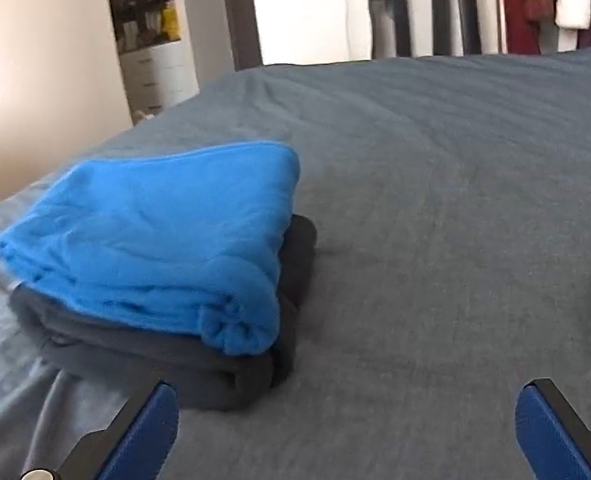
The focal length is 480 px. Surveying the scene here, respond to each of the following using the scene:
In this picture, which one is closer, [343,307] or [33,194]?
[343,307]

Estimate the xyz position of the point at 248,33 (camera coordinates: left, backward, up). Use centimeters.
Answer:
(39.1, -349.8, 159.7)

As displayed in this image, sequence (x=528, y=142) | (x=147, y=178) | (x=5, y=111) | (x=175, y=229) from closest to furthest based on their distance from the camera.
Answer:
1. (x=175, y=229)
2. (x=147, y=178)
3. (x=528, y=142)
4. (x=5, y=111)

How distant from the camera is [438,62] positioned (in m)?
1.286

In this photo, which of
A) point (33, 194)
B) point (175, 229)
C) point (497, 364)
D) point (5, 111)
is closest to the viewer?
point (497, 364)

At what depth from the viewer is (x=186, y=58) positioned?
326.7 centimetres

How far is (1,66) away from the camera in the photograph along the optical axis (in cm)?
214.0

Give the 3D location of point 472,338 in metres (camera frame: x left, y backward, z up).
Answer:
(-0.121, -0.311, -0.068)

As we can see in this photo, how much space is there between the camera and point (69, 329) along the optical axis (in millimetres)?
353

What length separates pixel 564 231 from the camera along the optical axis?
1.348 feet

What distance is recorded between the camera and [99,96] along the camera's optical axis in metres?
2.935

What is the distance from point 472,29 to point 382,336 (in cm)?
159.9

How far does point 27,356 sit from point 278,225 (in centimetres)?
25.4

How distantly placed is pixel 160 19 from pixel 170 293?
3.582 meters

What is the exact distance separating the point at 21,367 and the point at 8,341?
5.6cm

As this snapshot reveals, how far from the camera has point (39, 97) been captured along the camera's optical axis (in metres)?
2.451

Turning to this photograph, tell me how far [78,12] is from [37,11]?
341 millimetres

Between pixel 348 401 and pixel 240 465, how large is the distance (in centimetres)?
7.7

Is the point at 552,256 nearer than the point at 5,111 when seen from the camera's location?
Yes

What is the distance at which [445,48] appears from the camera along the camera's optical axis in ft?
5.406

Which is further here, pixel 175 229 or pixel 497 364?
pixel 175 229

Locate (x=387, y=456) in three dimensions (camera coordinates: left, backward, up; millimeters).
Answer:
(-47, -238, -117)

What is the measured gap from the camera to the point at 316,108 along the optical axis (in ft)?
3.208
